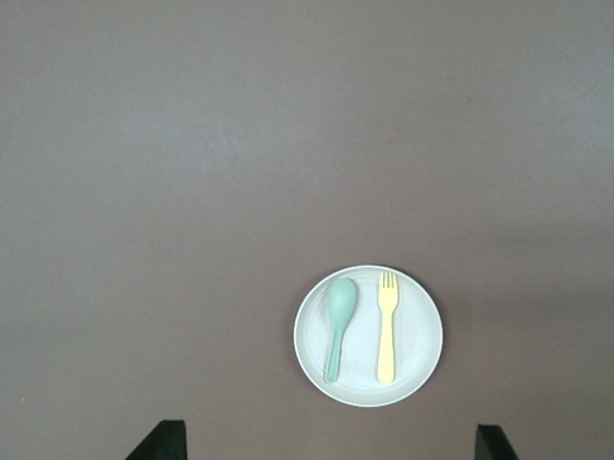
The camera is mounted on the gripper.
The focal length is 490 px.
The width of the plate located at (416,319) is 0.199 m.
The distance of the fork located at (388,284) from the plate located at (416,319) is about 0.064 m.
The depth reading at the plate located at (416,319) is 0.669 m.
